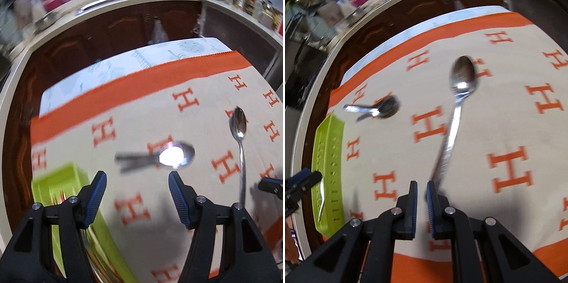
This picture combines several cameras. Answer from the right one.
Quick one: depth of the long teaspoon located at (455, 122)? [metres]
That's 0.165 metres.
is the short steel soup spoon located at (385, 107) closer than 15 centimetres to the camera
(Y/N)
N
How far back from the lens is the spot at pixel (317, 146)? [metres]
0.295 metres.
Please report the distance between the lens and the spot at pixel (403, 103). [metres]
I'd estimate 0.215 metres.
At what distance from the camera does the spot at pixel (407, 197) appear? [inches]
Roughly 3.6 inches.
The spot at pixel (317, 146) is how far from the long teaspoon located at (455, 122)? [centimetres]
~37.8 centimetres
